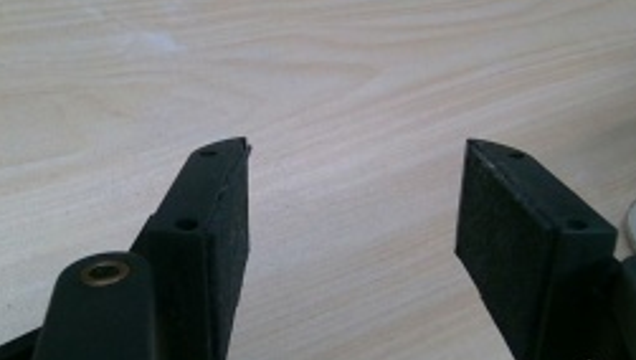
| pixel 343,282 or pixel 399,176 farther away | Pixel 399,176. |
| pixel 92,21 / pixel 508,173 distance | 18.8 centimetres. |
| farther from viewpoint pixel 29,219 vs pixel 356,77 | Pixel 356,77. |
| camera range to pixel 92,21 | 22.3 centimetres. |
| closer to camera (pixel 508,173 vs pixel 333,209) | Pixel 508,173. |
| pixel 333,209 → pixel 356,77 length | 6.9 centimetres. |
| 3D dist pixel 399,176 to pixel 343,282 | 5.3 centimetres. |
